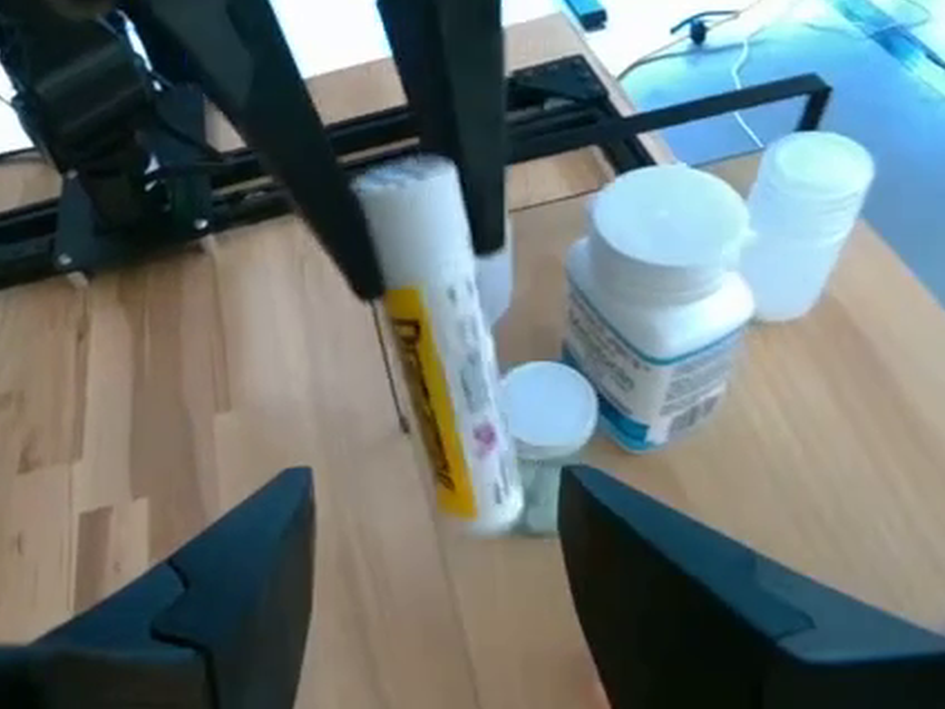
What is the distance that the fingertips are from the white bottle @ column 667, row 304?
Close to 11.2 cm.
